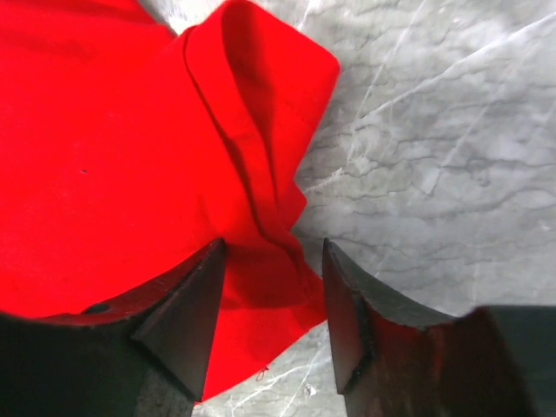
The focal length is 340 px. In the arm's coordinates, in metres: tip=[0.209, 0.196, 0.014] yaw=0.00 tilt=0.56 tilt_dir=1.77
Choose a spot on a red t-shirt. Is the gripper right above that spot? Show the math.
Red t-shirt: at (113, 155)
Spot straight below the gripper: (272, 249)
Offset right in the image ≈ -0.068 m
Offset up in the image ≈ 0.040 m
Image right, in the arm's axes = (cos(yaw), sin(yaw)) = (cos(0.00), sin(0.00)) = (1.000, 0.000)
Image up, in the arm's axes = (-sin(yaw), cos(yaw)) = (0.000, 1.000)
Move = offset right × image right + offset up × image up = -0.068 × (1.000, 0.000) + 0.040 × (0.000, 1.000) = (-0.068, 0.040) m
New position = tip + move = (0.209, 0.196) + (-0.068, 0.040) = (0.141, 0.236) m
Length of the move = √((-0.068)² + 0.040²) = 0.079 m
Lined up (within 0.02 m)? 0.079 ≥ 0.02, so no
